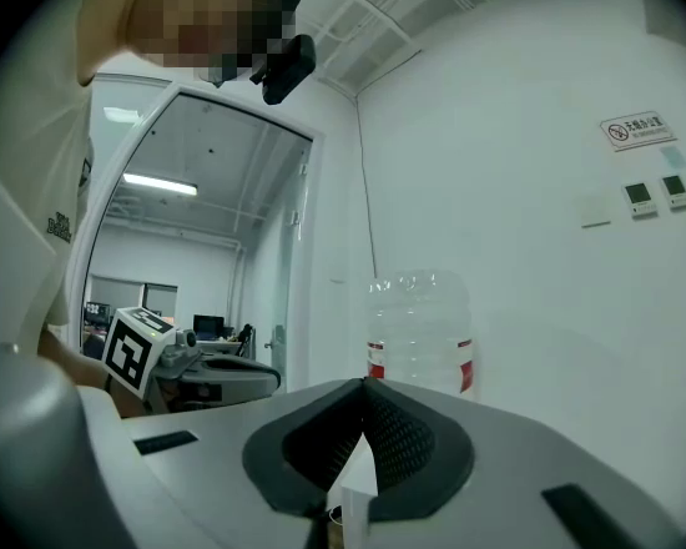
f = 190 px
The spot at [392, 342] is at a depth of 0.34 metres.
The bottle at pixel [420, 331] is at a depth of 0.32 metres.
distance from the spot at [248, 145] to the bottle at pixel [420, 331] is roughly 3.10 metres
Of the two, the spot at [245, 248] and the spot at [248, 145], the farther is the spot at [245, 248].
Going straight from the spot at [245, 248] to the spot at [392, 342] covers 4.37 metres.
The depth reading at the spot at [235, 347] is 3.05 metres.
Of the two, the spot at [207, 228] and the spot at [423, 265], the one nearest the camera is the spot at [423, 265].
